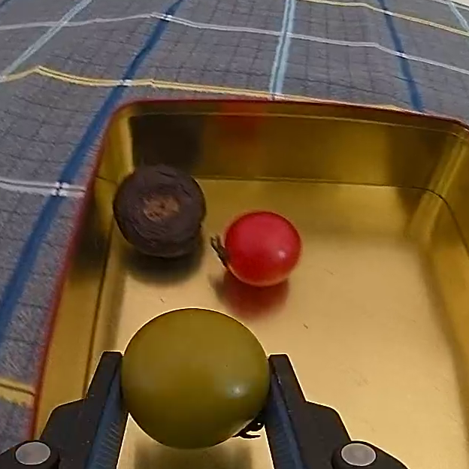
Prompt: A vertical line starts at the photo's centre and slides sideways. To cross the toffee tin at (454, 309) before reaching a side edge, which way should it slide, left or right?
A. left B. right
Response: B

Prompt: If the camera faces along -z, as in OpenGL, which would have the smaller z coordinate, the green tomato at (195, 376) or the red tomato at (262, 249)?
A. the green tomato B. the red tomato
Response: B

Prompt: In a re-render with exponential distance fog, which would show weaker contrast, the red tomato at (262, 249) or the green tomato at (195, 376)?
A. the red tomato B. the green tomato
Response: A

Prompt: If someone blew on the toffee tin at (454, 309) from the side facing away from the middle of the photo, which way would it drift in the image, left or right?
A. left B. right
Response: A

